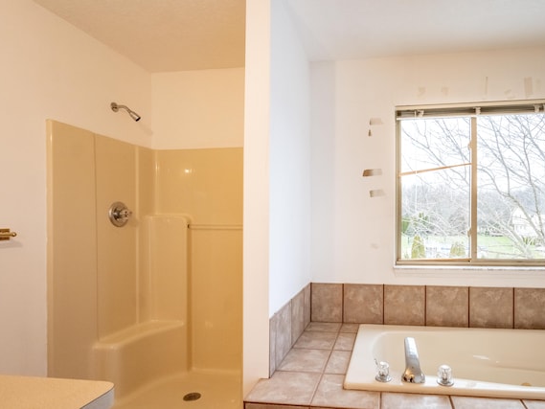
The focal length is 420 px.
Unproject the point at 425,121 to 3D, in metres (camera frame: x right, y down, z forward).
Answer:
(1.00, -0.54, 2.71)

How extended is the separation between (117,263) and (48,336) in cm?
63

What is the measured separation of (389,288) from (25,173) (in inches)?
83.1

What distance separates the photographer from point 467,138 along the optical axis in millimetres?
2654

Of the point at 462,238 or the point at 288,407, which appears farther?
the point at 462,238

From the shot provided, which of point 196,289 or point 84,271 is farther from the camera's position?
point 196,289

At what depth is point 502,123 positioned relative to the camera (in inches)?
103

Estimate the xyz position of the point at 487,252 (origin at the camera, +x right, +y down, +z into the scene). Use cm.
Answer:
(135, 30, 262)

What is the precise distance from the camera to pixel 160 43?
2430 millimetres

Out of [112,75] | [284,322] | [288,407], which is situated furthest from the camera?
[112,75]

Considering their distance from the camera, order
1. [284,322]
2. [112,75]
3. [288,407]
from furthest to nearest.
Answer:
[112,75] → [284,322] → [288,407]

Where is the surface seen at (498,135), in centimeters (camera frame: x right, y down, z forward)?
(142, -43, 262)

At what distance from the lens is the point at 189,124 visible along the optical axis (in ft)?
9.53

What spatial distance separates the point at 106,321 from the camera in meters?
2.47

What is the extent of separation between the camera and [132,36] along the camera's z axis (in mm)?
2343

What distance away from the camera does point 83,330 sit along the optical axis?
2265 millimetres

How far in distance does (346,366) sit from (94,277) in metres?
1.46

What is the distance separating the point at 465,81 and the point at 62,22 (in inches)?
91.3

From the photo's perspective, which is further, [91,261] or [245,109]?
[91,261]

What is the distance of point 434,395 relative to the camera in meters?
1.66

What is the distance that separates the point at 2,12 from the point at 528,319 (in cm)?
314

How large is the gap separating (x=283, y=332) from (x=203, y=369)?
108cm

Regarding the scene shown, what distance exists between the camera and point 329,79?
2735 millimetres
